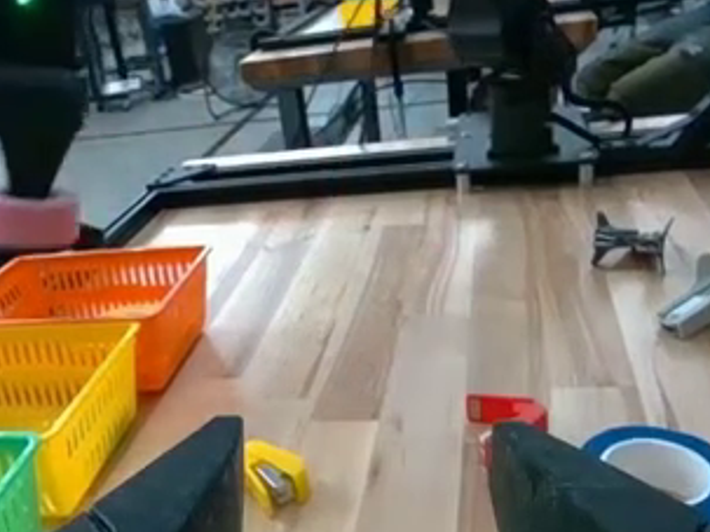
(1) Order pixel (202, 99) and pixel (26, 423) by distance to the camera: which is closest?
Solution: pixel (26, 423)
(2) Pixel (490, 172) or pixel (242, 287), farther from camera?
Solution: pixel (490, 172)
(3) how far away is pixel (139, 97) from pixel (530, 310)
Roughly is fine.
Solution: 5638 millimeters
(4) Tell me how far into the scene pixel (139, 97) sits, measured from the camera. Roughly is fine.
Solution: 5706 millimeters
